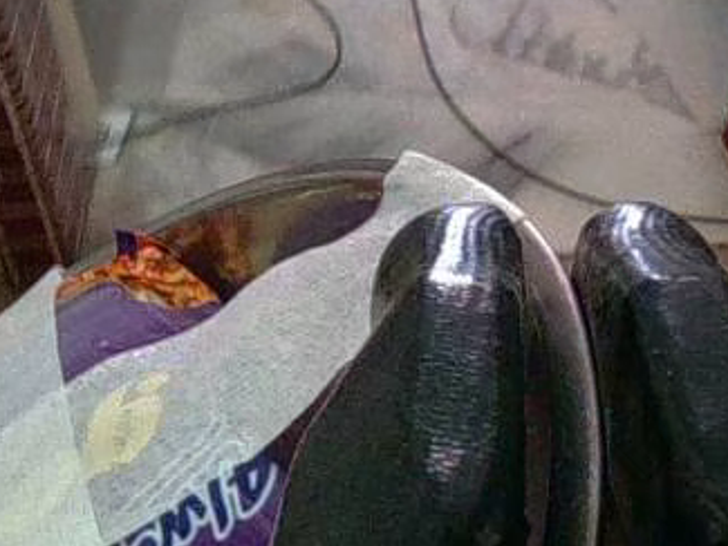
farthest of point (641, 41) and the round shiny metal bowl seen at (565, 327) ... point (641, 41)
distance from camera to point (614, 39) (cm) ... 129.2
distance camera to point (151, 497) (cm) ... 11.9
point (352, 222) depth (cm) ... 14.7
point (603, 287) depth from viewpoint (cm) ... 8.3
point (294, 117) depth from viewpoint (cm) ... 115.7
